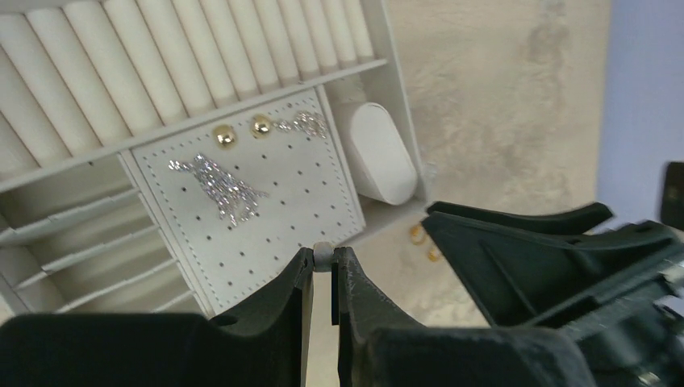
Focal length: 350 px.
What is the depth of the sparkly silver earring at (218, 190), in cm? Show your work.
Actual size ≈ 5.0 cm
Endpoints: (170, 161), (256, 213)
Size in pixels = √((256 − 170)² + (213 − 161)²) = 100 px
Depth = focal length × actual size / size in pixels = 350 × 5.0 / 100 = 17.5 cm
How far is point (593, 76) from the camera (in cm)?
48.0
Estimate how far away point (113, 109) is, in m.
0.160
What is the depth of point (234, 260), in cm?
19.0
